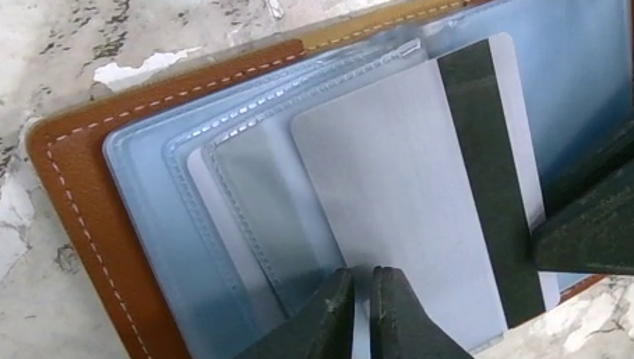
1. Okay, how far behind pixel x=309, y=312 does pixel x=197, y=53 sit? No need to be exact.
0.02 m farther.
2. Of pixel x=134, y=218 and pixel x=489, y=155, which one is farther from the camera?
Pixel x=489, y=155 is deeper.
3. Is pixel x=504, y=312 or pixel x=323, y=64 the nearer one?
Pixel x=323, y=64 is nearer the lens.
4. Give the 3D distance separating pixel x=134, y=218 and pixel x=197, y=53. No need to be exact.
About 0.04 m apart.
